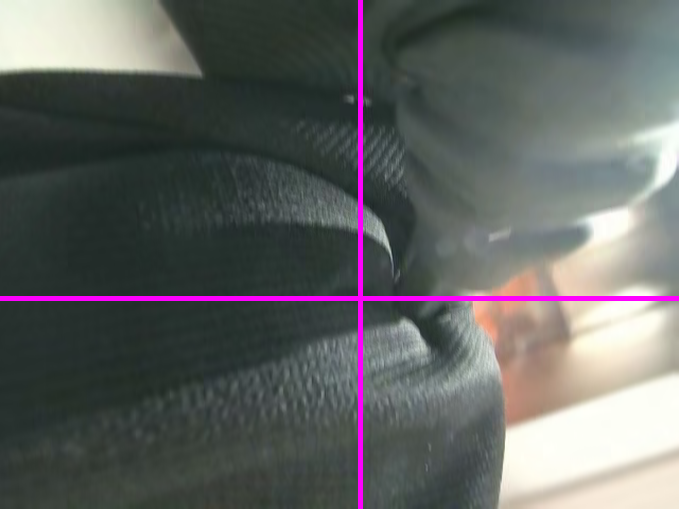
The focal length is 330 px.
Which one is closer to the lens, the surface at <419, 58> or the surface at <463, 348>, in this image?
the surface at <419, 58>

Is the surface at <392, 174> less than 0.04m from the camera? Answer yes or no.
no

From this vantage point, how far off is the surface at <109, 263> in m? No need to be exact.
0.06m

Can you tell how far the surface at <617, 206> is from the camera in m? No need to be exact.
0.06m

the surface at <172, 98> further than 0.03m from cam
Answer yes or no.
yes

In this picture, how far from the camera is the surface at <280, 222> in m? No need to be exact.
0.06m

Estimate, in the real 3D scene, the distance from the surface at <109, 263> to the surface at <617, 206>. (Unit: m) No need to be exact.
0.09m

